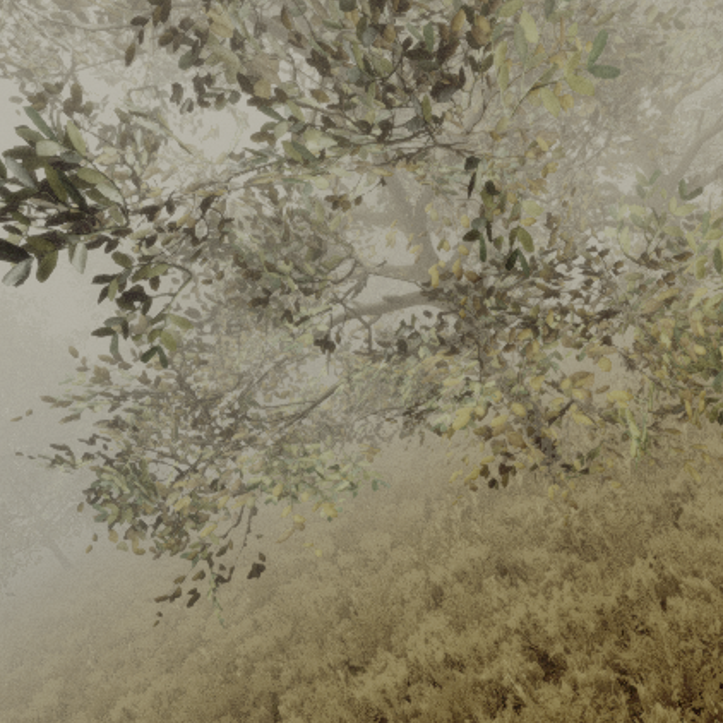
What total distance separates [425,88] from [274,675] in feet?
26.4

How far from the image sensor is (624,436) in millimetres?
5687

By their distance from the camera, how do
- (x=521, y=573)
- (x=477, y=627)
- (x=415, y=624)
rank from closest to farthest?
1. (x=477, y=627)
2. (x=415, y=624)
3. (x=521, y=573)

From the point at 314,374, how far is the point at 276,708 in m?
31.4

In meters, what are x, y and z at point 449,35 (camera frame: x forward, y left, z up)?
(3.40, -0.56, 2.00)

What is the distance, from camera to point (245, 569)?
12.6m

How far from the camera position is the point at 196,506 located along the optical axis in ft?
25.4

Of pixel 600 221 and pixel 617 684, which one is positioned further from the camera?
pixel 600 221

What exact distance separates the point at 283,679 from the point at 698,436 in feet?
22.9

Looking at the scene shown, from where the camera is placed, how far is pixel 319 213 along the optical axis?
19.8ft

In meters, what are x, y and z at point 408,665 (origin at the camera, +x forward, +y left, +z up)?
(6.61, -0.60, -3.76)

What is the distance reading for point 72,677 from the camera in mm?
12388

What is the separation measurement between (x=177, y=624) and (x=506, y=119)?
13.3 meters

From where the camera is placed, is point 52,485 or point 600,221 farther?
point 52,485

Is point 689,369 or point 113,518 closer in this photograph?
point 689,369

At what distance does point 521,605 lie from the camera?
19.3 ft

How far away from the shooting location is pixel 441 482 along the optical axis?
12.2 meters

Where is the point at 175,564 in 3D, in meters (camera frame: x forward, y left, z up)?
(18.03, 5.93, -6.60)

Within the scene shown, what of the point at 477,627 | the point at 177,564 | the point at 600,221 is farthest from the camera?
the point at 177,564

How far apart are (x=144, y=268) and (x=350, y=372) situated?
15.3ft

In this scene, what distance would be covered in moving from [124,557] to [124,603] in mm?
10187

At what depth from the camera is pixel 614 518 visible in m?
6.36
